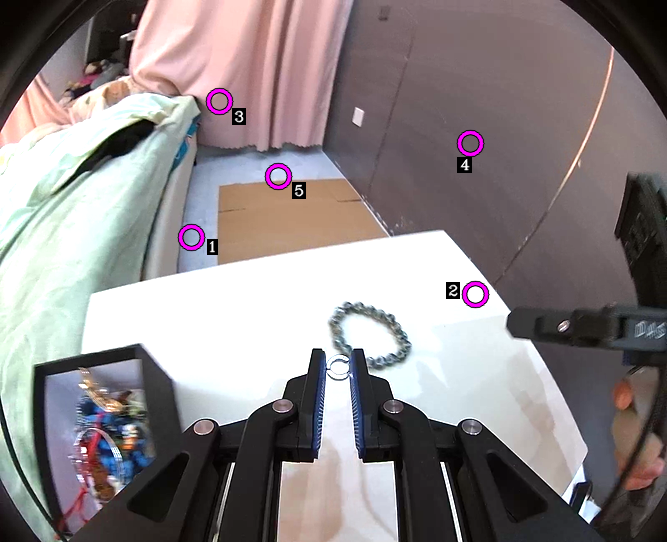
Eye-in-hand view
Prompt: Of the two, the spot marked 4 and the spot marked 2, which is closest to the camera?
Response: the spot marked 2

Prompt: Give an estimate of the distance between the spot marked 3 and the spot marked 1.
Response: 80.6 cm

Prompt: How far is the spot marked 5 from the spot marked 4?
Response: 96.4 cm

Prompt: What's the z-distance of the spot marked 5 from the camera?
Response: 122.8 cm

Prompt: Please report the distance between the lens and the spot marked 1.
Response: 84.9 cm

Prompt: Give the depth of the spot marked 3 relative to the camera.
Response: 97.3 cm

